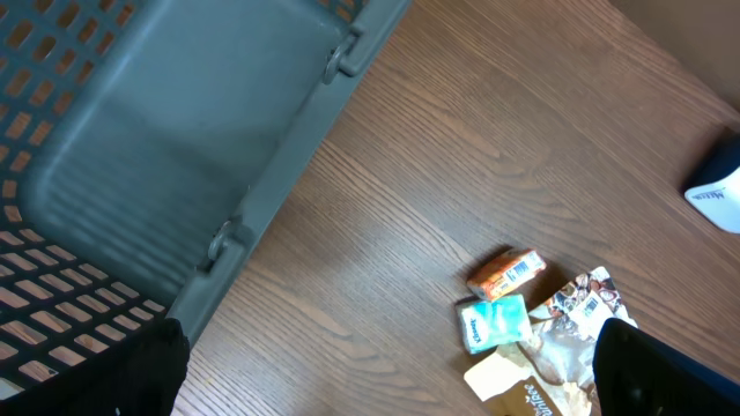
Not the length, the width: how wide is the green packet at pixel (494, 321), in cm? Approx. 4.9 cm
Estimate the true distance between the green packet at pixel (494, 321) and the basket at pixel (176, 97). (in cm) Approx. 43.2 cm
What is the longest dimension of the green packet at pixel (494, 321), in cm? Approx. 7.6 cm
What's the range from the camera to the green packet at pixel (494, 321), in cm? Approx. 42.5 cm
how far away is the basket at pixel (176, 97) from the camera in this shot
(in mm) Approx. 407 mm
